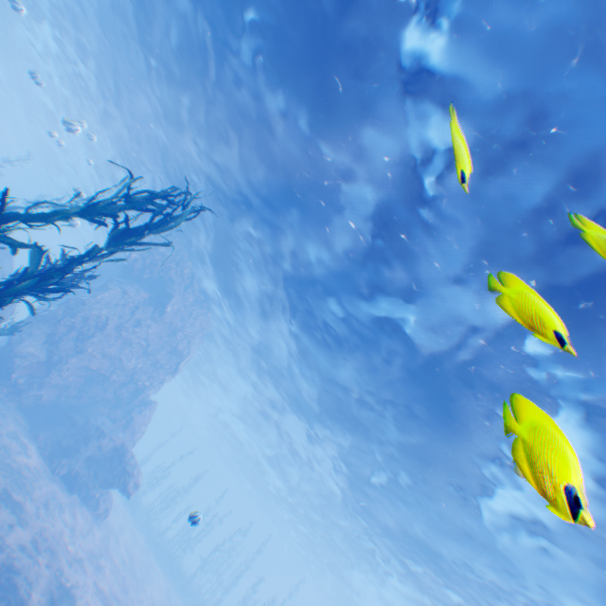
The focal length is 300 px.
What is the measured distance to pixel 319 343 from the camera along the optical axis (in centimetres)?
1633

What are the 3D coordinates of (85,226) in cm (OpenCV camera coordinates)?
(-3218, -1129, 4488)

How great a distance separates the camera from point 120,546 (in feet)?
59.6

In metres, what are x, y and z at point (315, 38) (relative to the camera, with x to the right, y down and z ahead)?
(0.38, -7.79, 8.92)

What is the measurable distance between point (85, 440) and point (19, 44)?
35.4 metres

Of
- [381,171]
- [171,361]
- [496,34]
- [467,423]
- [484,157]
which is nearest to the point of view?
[496,34]

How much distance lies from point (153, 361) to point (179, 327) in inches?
119

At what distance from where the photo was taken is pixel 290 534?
4669cm

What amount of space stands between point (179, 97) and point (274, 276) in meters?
9.83

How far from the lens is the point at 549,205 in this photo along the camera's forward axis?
7027 mm

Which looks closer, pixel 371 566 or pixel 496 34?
pixel 496 34

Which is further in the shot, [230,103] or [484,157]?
[230,103]

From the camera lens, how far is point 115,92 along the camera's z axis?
18969mm

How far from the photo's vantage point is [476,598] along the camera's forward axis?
17.4 m

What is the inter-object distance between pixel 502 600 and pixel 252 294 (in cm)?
2122

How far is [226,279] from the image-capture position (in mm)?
20531

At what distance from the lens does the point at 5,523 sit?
888 cm

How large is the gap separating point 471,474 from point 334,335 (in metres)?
8.31

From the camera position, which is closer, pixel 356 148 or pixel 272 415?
pixel 356 148

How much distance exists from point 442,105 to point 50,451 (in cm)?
2272

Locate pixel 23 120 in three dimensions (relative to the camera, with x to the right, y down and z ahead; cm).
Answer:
(-3757, -2448, 4069)

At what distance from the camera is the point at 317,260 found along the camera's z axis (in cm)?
1338

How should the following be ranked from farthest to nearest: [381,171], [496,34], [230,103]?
[230,103] → [381,171] → [496,34]
